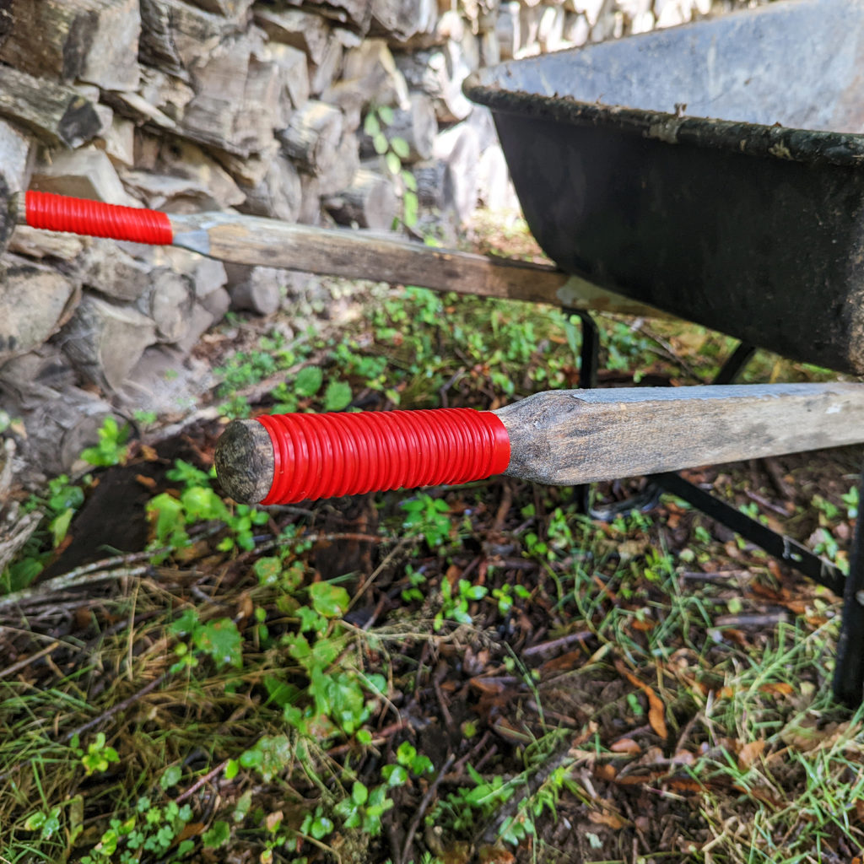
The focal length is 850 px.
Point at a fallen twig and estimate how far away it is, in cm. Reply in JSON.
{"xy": [120, 705], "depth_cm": 57.4}
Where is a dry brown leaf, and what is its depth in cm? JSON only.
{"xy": [652, 700], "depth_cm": 62.9}
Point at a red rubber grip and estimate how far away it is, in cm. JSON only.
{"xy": [382, 451], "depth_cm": 40.4}
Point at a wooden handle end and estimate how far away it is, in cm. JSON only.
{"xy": [245, 461], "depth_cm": 38.6}
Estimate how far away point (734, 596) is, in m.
0.731
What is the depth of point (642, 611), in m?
0.704
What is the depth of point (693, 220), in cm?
56.3
